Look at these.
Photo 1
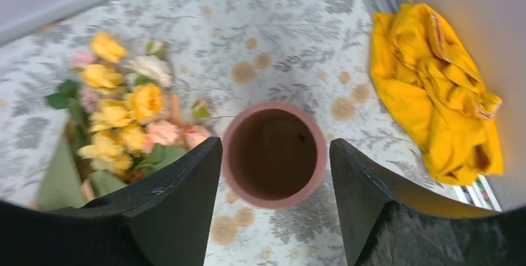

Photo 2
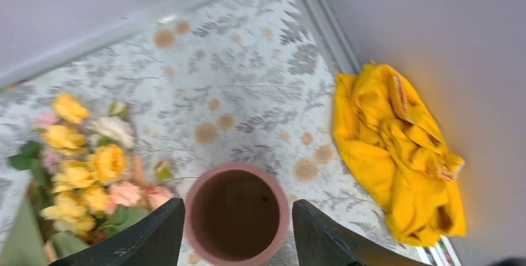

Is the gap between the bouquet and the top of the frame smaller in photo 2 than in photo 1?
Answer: no
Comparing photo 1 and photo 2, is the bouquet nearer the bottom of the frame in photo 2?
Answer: yes
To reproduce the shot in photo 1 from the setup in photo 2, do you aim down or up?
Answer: down
